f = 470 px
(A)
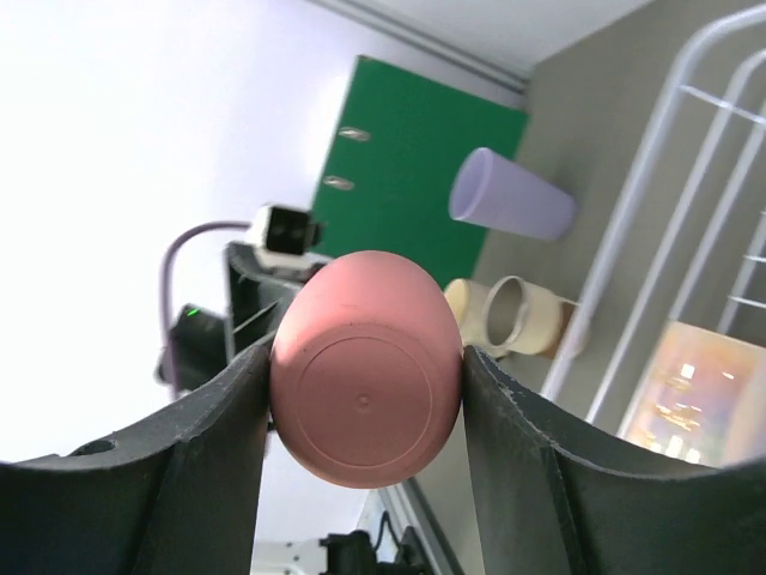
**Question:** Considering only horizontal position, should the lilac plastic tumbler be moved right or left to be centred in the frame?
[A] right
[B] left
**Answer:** [B] left

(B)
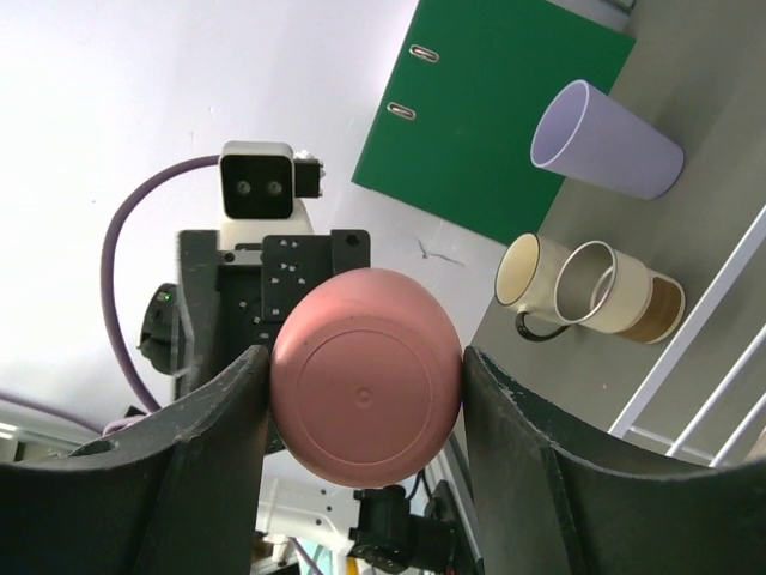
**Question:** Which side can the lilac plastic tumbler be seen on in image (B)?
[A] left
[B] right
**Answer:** [B] right

